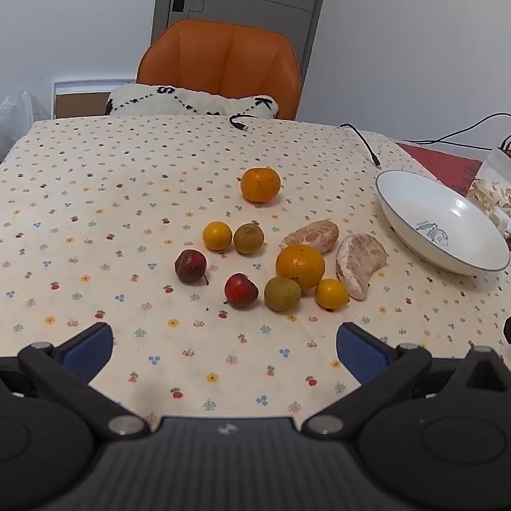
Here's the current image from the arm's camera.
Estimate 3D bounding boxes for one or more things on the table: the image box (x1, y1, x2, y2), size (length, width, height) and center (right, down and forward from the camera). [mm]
red cherry: [224, 273, 258, 308]; [23, 16, 21]; [-12, 30, 250] mm
orange fruit: [315, 279, 350, 310]; [28, 17, 20]; [62, 35, 269] mm

